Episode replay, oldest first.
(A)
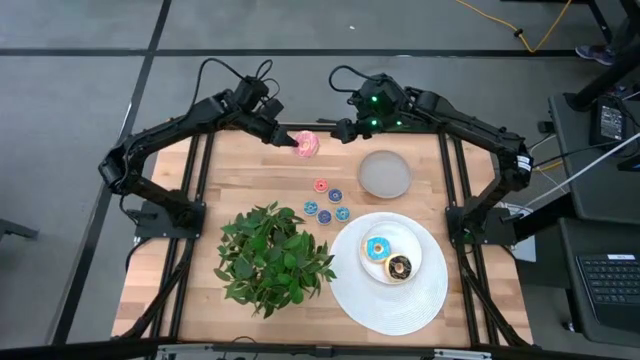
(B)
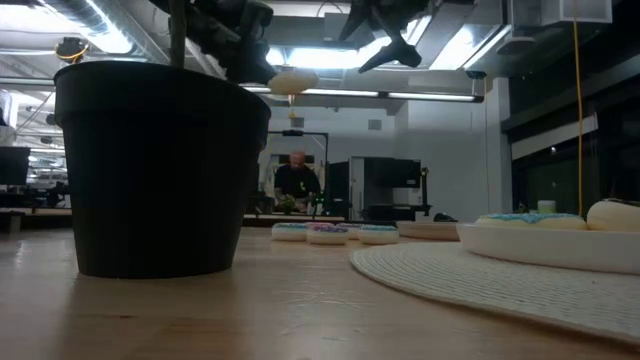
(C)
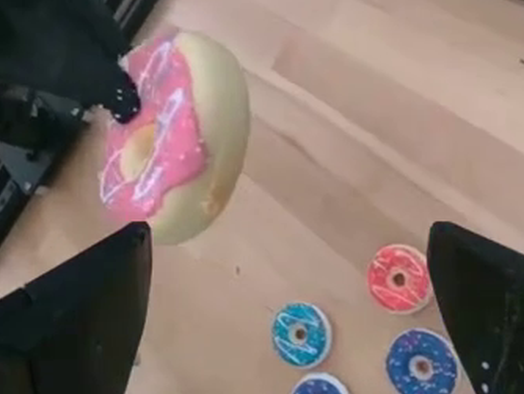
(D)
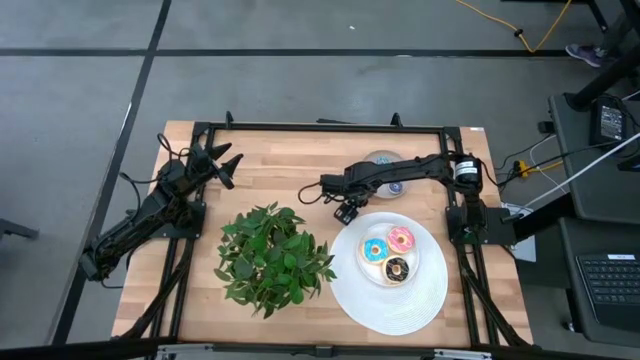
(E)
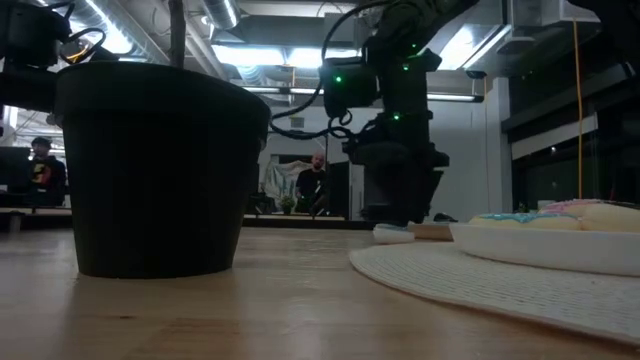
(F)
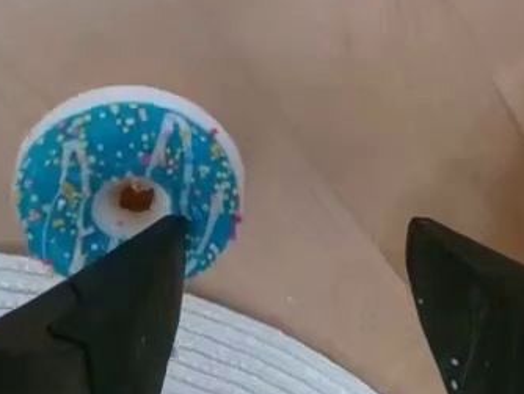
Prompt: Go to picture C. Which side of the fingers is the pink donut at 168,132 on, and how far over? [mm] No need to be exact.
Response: It's 38 mm to the left.

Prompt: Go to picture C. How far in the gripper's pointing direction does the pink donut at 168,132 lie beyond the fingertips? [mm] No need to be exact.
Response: I'd say 64 mm.

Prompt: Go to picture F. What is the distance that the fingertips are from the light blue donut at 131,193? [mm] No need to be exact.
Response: The light blue donut at 131,193 is 40 mm away.

